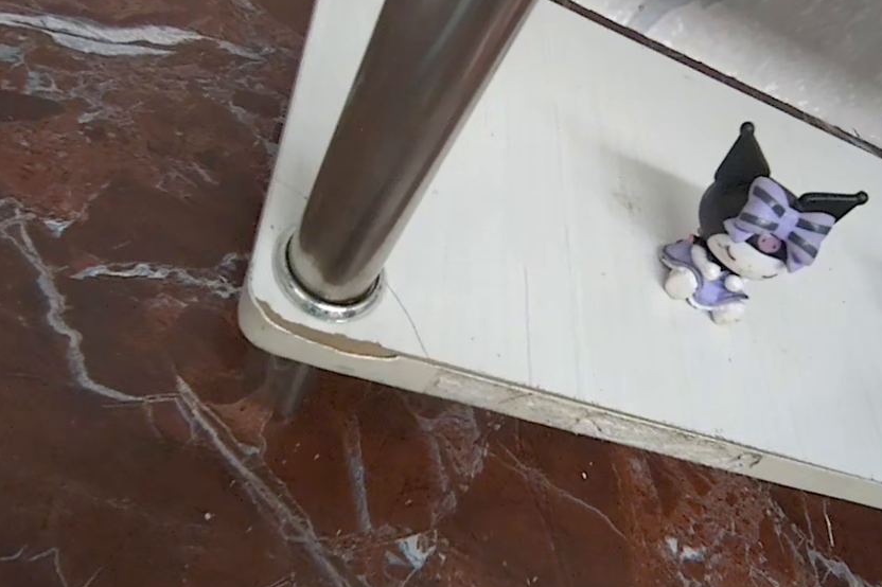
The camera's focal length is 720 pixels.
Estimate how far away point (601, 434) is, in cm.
22.4
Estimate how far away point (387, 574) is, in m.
0.225
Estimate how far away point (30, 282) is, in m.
0.226
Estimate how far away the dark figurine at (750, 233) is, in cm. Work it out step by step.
True size: about 3.8 cm
Endpoints: (700, 201), (802, 267)
Size in pixels = sqrt((802 - 700)^2 + (267 - 201)^2) = 121 px
Depth = focal length * true size / size in pixels = 720 * 3.8 / 121 = 22.6 cm
